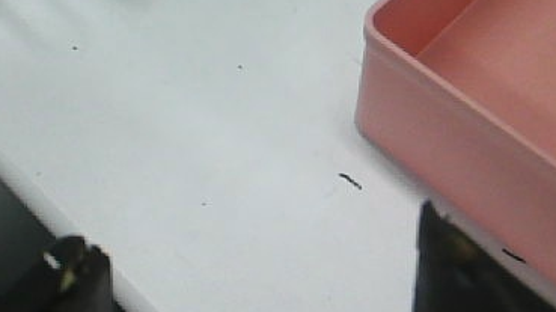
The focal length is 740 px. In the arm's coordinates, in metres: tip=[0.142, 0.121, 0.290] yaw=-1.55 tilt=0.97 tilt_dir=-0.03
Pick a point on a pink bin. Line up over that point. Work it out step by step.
Pink bin: at (547, 65)
Spot straight below the gripper: below the image
Error right in the image ≈ 0.206 m
Error up in the image ≈ 0.241 m
Image right, in the arm's axes = (cos(yaw), sin(yaw)) = (cos(-1.55), sin(-1.55)) = (0.021, -1.000)
Image up, in the arm's axes = (-sin(yaw), cos(yaw)) = (1.000, 0.021)
Move = error right × image right + error up × image up = 0.206 × (0.021, -1.000) + 0.241 × (1.000, 0.021) = (0.245, -0.201) m
New position = tip + move = (0.142, 0.121) + (0.245, -0.201) = (0.387, -0.080) m
Length of the move = √(0.245² + (-0.201)²) = 0.317 m
Lined up before moving (within 0.02 m)? 0.317 ≥ 0.02, so no
